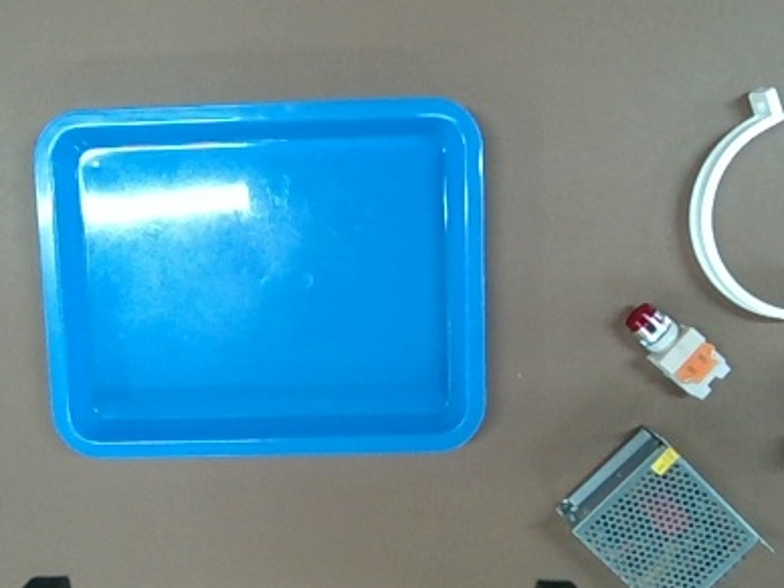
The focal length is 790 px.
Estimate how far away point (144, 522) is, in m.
0.64
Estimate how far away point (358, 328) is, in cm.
62.1
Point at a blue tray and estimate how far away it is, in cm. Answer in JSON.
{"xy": [59, 281], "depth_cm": 59.9}
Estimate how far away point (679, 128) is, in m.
0.60
